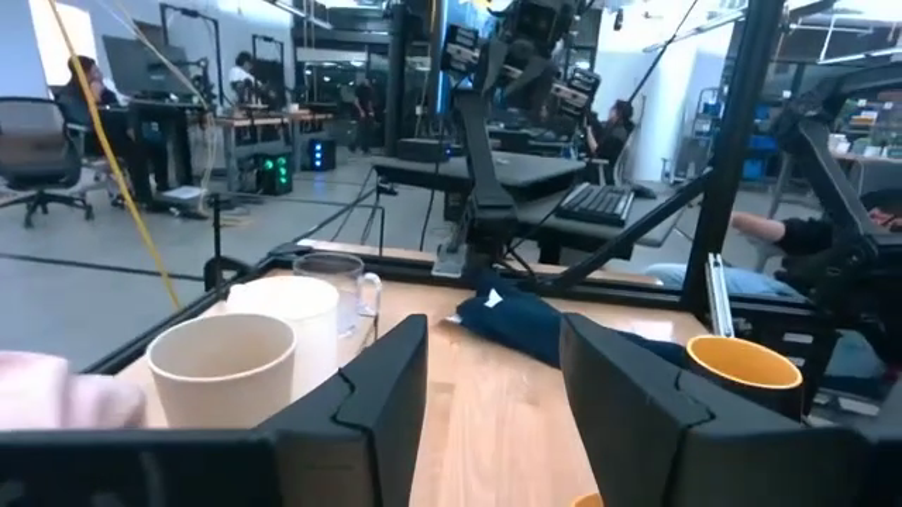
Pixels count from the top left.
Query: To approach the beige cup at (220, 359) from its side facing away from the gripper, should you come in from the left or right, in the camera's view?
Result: left
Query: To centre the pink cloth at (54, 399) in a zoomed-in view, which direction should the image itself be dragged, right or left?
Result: right
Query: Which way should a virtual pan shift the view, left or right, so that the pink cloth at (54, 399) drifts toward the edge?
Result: right
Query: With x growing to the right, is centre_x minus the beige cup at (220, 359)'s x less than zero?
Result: no
